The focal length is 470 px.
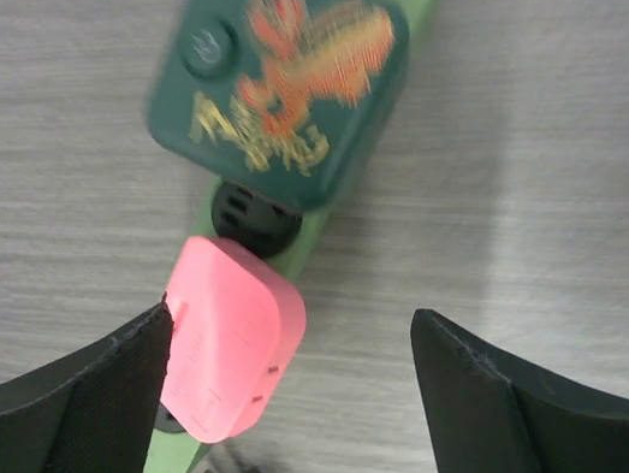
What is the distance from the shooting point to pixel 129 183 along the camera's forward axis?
0.740 ft

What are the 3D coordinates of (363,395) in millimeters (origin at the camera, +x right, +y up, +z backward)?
(23, -73, -216)

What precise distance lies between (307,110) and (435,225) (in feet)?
0.34

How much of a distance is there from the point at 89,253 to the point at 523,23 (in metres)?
0.22

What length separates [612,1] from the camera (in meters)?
0.18

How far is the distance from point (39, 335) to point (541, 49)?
27.3 cm

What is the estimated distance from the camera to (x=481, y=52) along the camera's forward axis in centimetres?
19.0

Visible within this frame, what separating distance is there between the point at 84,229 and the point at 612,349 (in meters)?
0.25

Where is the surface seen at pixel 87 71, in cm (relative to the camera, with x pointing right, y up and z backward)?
(-10.7, 7.8, -22.3)

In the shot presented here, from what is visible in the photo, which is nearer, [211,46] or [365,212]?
[211,46]

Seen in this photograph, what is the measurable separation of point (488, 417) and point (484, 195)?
0.408ft

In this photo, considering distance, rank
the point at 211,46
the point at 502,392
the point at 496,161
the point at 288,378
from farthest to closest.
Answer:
the point at 288,378 > the point at 496,161 > the point at 211,46 > the point at 502,392

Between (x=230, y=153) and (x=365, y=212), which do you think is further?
(x=365, y=212)

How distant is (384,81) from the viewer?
0.11 metres

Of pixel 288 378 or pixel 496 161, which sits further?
pixel 288 378

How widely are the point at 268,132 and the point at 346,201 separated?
9.3cm

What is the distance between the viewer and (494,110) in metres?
0.19

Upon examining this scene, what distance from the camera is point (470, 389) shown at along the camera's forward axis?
0.10m

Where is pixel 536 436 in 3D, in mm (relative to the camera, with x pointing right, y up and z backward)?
(34, -31, -71)

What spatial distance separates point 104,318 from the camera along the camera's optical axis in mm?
237

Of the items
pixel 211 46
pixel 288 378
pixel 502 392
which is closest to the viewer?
pixel 502 392

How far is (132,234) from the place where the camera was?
0.750ft

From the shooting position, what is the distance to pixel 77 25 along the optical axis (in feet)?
0.72
